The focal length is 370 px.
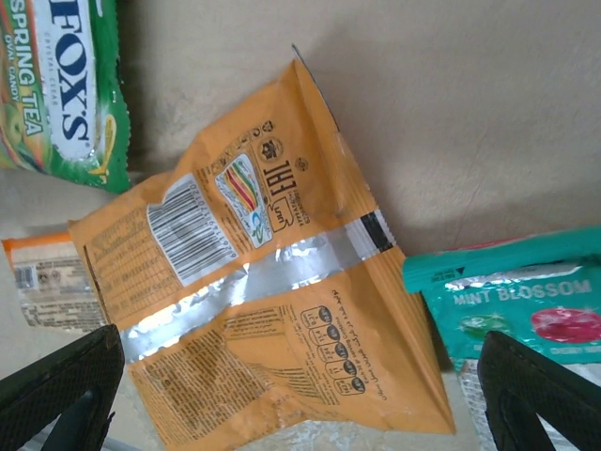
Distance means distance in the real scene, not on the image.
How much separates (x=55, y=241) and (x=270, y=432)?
0.192 m

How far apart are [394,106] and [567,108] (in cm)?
6.1

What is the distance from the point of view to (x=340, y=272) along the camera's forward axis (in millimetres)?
142

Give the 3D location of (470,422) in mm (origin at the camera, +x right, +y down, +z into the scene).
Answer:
(76, 87, 161)

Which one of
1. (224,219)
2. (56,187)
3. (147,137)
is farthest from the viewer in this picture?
(56,187)

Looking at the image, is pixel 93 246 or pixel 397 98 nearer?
pixel 397 98

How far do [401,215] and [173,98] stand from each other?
0.456 ft

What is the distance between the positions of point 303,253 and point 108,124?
5.45 inches

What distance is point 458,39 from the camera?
14.1 centimetres

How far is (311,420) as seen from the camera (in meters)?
0.190

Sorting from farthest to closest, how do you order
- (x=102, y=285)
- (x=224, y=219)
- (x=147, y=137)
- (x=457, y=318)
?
(x=147, y=137) > (x=102, y=285) > (x=224, y=219) > (x=457, y=318)

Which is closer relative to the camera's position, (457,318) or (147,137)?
(457,318)

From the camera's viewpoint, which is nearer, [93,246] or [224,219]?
[224,219]

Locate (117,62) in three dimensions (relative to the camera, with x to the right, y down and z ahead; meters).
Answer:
(-0.092, -0.082, 0.186)

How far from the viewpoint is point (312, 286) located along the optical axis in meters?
0.144

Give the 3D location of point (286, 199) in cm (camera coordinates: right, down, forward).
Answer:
(-0.4, -0.9, 14.4)

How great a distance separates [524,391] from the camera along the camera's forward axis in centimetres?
7.5

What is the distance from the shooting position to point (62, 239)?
9.92 inches

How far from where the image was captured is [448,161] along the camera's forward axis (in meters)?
0.149

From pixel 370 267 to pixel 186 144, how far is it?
0.125m

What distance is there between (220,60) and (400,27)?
90mm

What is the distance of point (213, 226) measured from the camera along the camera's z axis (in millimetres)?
166

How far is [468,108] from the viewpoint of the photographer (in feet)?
0.469
